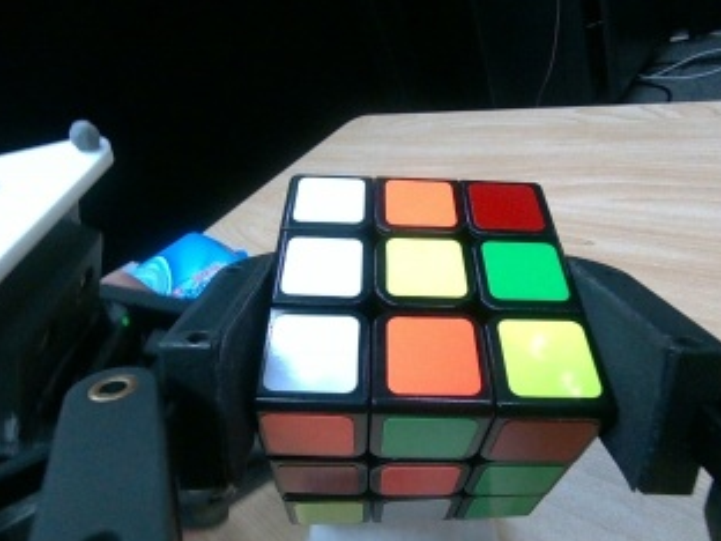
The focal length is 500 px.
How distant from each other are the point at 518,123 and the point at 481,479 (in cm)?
46.4

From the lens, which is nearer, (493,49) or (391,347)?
(391,347)

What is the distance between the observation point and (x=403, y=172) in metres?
0.507

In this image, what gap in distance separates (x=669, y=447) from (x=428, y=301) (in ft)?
0.130

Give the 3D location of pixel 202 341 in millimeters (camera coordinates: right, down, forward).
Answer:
(-20, 9, 62)

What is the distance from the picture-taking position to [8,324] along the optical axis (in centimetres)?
10.9

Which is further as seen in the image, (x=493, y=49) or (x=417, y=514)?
(x=493, y=49)

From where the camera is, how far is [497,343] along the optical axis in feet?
0.261

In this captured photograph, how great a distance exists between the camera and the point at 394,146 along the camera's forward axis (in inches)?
22.29

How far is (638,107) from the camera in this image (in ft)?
1.408

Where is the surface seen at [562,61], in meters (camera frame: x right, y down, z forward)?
(0.570, -0.590, 1.402)

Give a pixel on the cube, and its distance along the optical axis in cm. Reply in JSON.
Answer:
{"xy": [421, 341], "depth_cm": 7.9}

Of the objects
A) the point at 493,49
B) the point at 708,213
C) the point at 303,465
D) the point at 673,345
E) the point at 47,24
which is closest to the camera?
the point at 673,345

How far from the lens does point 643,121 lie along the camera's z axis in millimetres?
410

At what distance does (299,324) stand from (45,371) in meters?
0.082

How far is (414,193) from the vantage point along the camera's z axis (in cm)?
10.1

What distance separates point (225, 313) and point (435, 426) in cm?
3.5

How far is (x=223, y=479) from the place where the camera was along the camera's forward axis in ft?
0.225
